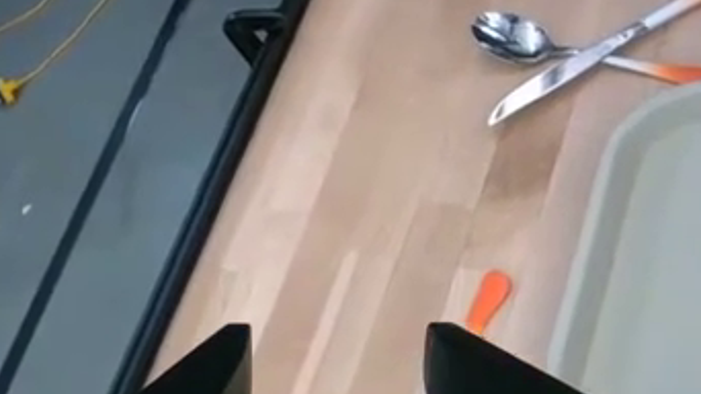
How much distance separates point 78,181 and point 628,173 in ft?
6.740

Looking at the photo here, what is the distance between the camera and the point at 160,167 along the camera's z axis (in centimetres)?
206.8

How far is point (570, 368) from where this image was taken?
44.2cm

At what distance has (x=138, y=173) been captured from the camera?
210.3cm

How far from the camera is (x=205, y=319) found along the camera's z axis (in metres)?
0.581

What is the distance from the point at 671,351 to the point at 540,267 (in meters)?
0.097

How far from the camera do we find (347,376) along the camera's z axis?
50.7 cm

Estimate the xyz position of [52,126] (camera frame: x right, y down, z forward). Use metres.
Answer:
(-1.139, -0.273, 2.423)

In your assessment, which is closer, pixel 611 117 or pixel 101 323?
pixel 611 117

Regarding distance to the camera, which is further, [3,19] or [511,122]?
[3,19]

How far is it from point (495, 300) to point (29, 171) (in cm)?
228.4

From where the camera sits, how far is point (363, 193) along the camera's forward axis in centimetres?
58.0

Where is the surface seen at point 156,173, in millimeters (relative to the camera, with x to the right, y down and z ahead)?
(-620, -76, 2066)

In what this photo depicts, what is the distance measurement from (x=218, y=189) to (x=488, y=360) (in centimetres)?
57.2

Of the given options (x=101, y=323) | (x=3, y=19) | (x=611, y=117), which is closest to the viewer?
(x=611, y=117)

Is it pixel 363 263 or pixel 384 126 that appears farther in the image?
pixel 384 126

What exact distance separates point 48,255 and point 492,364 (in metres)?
2.260

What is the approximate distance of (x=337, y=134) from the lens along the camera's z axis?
0.622 m

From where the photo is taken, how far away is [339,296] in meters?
0.543

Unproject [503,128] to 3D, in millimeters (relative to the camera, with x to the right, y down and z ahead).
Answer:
(120, -54, 558)

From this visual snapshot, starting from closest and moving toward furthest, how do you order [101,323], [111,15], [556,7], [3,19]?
1. [556,7]
2. [101,323]
3. [111,15]
4. [3,19]

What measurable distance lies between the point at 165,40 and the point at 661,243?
2185 millimetres

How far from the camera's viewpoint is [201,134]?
6.771 feet
